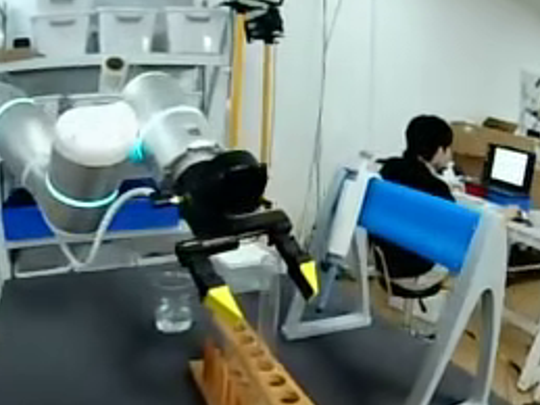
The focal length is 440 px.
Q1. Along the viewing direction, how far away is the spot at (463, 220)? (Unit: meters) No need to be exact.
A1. 0.44 meters

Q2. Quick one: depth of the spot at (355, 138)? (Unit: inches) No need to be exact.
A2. 125 inches

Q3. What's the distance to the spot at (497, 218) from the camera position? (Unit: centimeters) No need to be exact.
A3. 41 centimeters

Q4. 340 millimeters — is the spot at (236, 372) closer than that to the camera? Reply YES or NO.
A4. NO

